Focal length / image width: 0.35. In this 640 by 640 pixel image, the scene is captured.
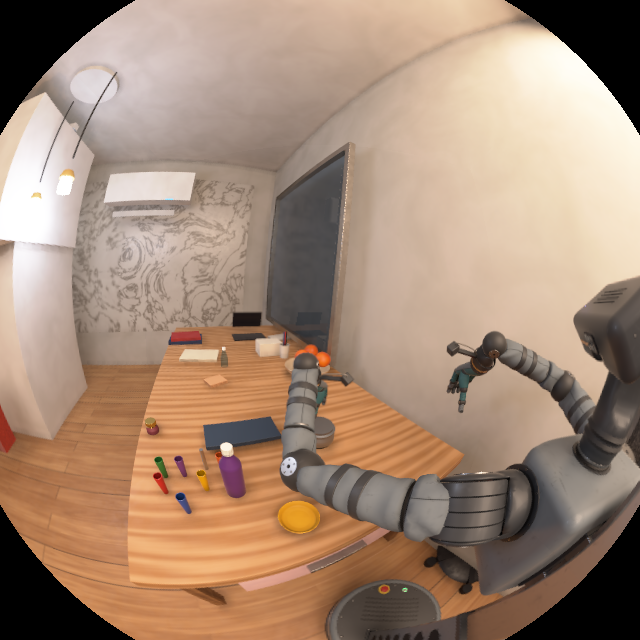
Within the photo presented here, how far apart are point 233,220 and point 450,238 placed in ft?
9.104

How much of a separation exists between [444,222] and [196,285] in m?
2.867

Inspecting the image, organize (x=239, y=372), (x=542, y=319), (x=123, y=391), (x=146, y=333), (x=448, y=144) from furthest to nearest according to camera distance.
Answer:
(x=146, y=333) > (x=123, y=391) > (x=239, y=372) > (x=448, y=144) > (x=542, y=319)

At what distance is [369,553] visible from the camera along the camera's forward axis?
0.692 metres

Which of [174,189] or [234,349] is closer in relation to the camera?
[234,349]

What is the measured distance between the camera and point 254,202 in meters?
2.783

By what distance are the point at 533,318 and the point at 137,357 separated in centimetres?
383.4

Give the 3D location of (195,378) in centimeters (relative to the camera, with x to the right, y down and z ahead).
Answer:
(-65.2, 30.6, 101.4)

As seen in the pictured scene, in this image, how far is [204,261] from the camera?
2627 millimetres

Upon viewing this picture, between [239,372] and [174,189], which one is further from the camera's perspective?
[174,189]

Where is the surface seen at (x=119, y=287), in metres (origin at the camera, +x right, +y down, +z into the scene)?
(-2.649, -0.429, 2.077)

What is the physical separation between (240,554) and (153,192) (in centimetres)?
311.9

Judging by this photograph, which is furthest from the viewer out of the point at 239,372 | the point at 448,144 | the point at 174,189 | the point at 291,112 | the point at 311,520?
the point at 174,189

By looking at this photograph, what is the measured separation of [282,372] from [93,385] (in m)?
2.586

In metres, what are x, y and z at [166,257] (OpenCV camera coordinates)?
(-2.005, -0.816, 2.351)

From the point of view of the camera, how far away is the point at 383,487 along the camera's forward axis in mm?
212

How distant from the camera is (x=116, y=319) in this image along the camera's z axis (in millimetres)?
2123

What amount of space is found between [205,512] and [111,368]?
3158 millimetres

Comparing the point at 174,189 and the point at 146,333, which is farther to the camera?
the point at 146,333

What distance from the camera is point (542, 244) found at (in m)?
0.438

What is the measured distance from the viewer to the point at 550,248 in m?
0.414

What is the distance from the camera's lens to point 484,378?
0.657m

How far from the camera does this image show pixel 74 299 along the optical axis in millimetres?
1697
